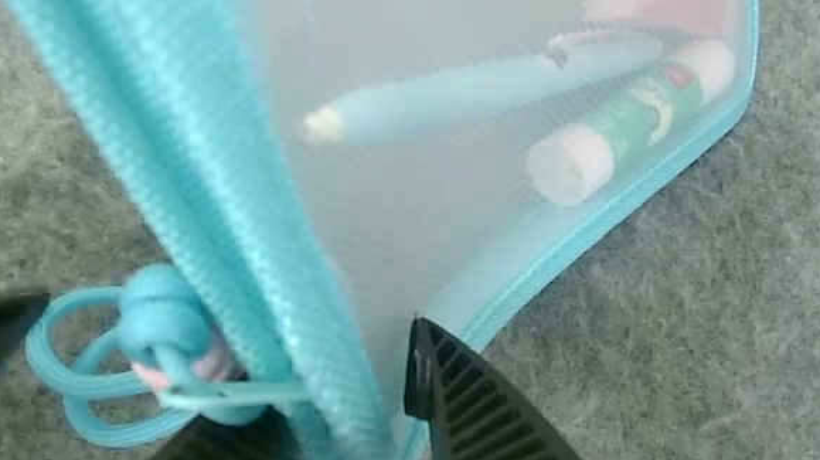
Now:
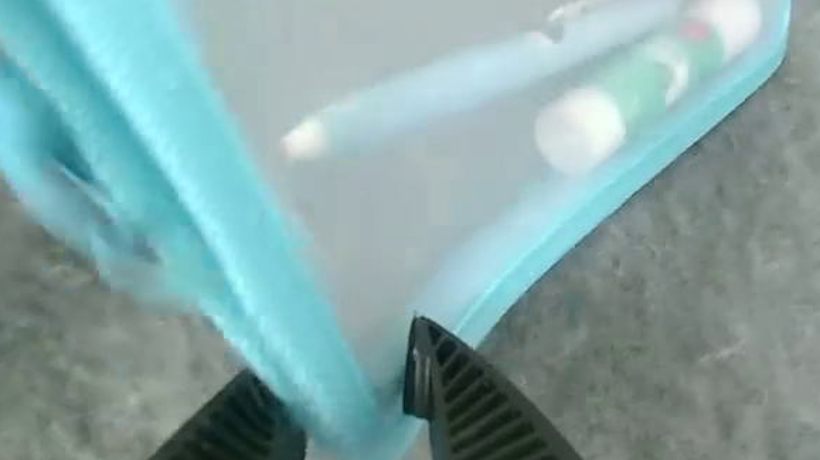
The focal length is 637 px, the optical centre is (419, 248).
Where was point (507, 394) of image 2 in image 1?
on the gripper
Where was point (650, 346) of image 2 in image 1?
[657, 411]
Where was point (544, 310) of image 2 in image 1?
[558, 378]
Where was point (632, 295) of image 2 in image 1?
[639, 364]
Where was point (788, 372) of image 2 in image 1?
[787, 436]
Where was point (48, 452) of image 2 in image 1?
out of view
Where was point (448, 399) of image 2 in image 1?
on the gripper
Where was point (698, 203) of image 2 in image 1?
[700, 278]
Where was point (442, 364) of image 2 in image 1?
on the gripper
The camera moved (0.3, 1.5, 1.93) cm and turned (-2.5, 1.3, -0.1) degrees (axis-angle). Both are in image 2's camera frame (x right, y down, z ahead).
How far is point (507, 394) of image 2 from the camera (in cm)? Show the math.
Match in image 1: it moves with the camera, so can't triangulate
Depth ≈ 10.8 cm
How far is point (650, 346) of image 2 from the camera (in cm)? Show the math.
Match in image 1: (657, 411)
Lens distortion: small
Without the rotation = (657, 411) rotated by (2.5, -1.3, 0.1) degrees = (638, 381)
Parallax in y = 381 - 346 = 35 px
Pixels from centre = 381 - 248 = 133 px
Depth = (focal length × move down - pixels from centre × move ahead) / parallax = (637 × 1.5 - 133 × 1.93) / 35 = (955.5 - 256.69) / 35 = 698.81 / 35 = 20.0 cm
